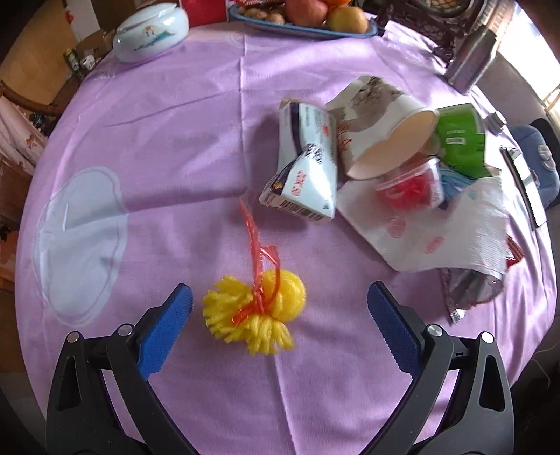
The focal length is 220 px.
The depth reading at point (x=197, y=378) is eleven centimetres.
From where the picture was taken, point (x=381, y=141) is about thirteen centimetres away.
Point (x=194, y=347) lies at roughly twelve centimetres from the camera.
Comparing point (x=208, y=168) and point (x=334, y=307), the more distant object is point (x=208, y=168).
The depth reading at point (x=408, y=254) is fifteen centimetres.
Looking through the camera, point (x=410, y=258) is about fourteen centimetres away.
